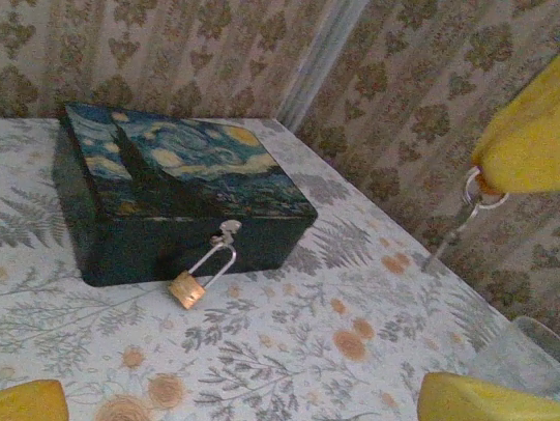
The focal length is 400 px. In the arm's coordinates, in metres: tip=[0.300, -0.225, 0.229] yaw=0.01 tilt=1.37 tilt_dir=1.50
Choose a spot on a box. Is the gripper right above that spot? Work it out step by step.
Box: pixel (179, 181)
Going straight down, the gripper lands: below the image
Error right in the image ~ -0.012 m
Error up in the image ~ 0.287 m
Image right, in the arm's axes = (cos(yaw), sin(yaw)) = (cos(0.01), sin(0.01)) = (1.000, 0.010)
Image up, in the arm's axes = (-sin(yaw), cos(yaw)) = (-0.010, 1.000)
Move = error right * image right + error up * image up = -0.012 * (1.000, 0.010) + 0.287 * (-0.010, 1.000) = (-0.015, 0.287) m
New position = tip + move = (0.300, -0.225) + (-0.015, 0.287) = (0.285, 0.062) m
Distance to move = sqrt((-0.015)**2 + 0.287**2) = 0.287 m
Lined up (within 0.02 m)? 0.287 >= 0.02, so no
